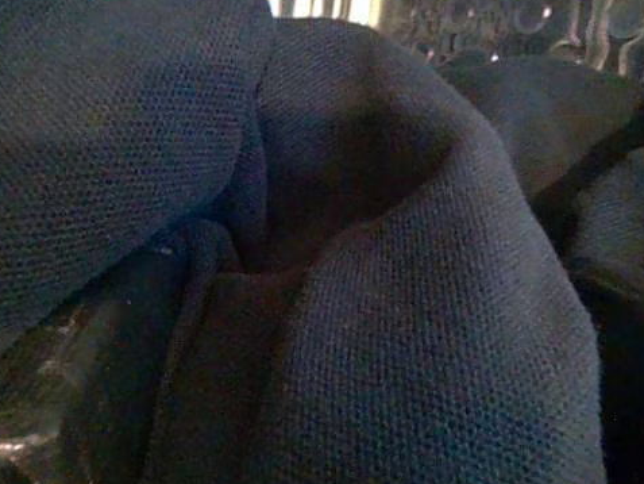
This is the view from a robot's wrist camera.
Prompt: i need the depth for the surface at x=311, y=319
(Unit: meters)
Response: 0.065 meters

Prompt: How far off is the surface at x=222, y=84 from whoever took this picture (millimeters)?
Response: 78 millimeters

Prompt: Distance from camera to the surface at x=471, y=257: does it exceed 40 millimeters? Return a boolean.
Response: true

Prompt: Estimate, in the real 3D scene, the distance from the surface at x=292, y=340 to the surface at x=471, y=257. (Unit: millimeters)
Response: 23 millimeters

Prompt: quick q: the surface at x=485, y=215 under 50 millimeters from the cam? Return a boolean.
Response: false

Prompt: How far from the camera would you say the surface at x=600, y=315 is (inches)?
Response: 3.1 inches

